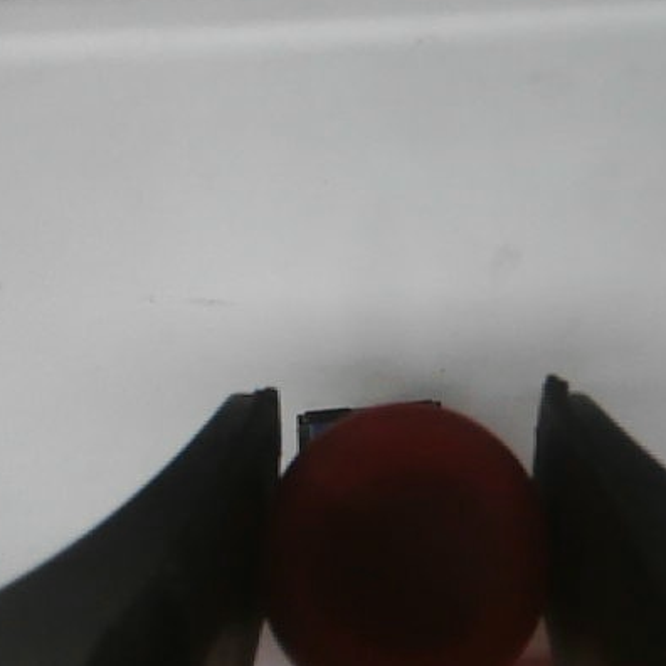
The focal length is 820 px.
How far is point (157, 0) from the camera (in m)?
0.240
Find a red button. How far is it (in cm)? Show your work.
Location: (407, 533)
Opposite edges: (266, 553), (542, 553)
Span in pixels = 542 - 266 = 276 px
True span ≈ 3.5 cm
Depth = focal length * true span / span in pixels = 820 * 3.5 / 276 = 10.4 cm
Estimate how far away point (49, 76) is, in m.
0.234
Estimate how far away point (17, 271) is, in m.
0.221
